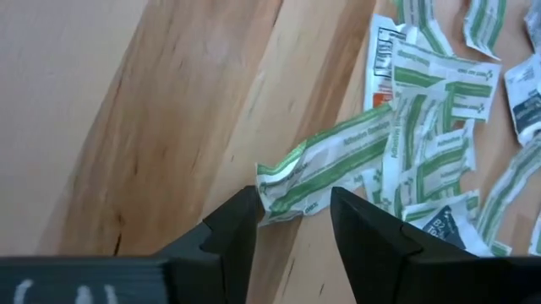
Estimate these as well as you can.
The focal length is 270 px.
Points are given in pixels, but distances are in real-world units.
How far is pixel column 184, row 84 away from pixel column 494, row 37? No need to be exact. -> Roughly 20 cm.
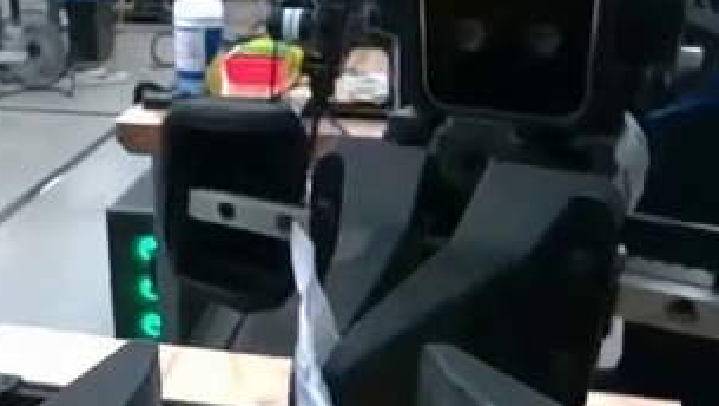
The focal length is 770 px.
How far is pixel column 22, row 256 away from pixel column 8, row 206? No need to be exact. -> Roughly 56 cm.
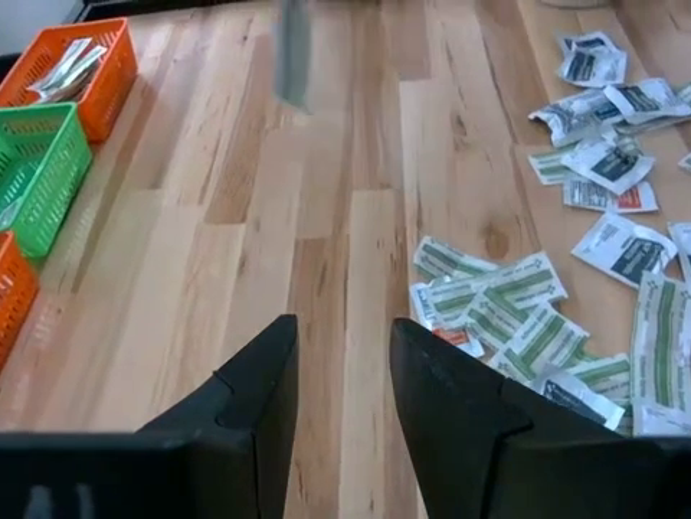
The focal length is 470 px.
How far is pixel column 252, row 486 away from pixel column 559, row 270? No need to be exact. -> Roughly 32 cm.
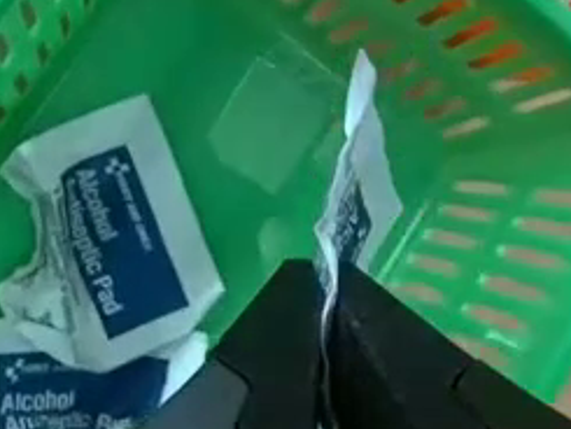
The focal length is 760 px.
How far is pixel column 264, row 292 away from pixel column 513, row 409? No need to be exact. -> Roughly 4 cm.
